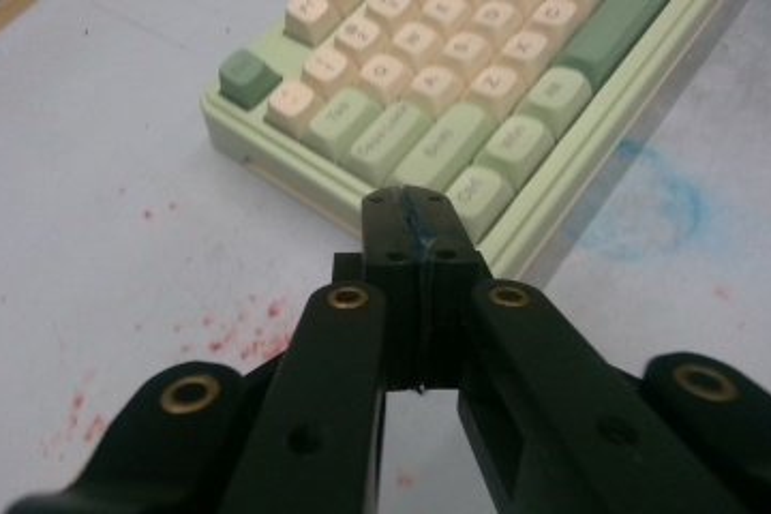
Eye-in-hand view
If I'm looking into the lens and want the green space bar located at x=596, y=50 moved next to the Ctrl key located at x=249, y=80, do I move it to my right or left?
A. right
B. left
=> A.
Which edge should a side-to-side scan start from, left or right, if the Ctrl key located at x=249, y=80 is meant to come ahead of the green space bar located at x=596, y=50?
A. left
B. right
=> A.
